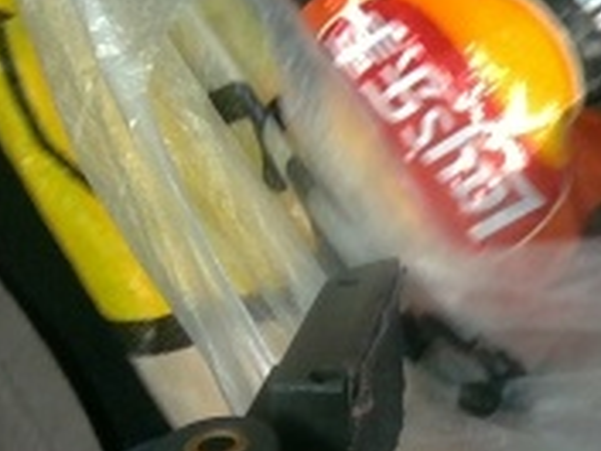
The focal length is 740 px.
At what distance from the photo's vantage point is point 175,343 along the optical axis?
0.174 m

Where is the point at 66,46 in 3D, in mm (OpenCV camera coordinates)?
(-41, -32, 150)

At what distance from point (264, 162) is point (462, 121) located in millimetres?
38

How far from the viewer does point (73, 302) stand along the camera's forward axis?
26.5 cm

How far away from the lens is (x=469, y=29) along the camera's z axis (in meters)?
0.125

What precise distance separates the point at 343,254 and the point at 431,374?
0.093ft

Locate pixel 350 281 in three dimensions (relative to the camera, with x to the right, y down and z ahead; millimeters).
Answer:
(7, 7, 98)

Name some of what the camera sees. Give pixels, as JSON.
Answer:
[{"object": "yellow packet", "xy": [63, 138]}]

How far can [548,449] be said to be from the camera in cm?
13.6

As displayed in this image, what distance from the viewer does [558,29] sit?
123mm

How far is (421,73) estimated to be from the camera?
128 mm

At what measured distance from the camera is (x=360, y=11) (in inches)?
5.16

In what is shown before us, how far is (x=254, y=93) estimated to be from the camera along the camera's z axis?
0.462ft

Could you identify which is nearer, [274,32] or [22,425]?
[274,32]

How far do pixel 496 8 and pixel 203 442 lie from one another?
0.088m

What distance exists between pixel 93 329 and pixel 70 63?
0.130m
